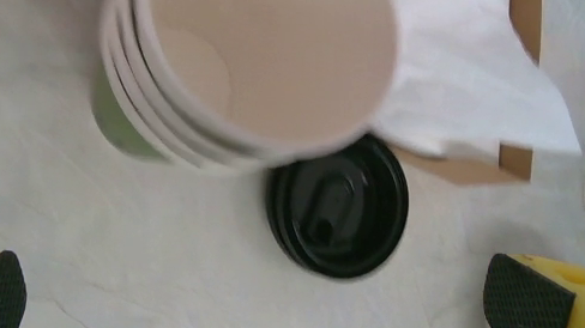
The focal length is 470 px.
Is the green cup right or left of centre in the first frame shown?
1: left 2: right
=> 1
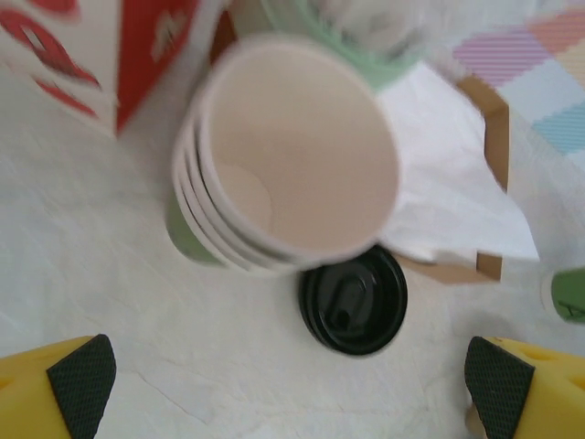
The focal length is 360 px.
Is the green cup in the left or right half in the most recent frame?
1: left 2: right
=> 1
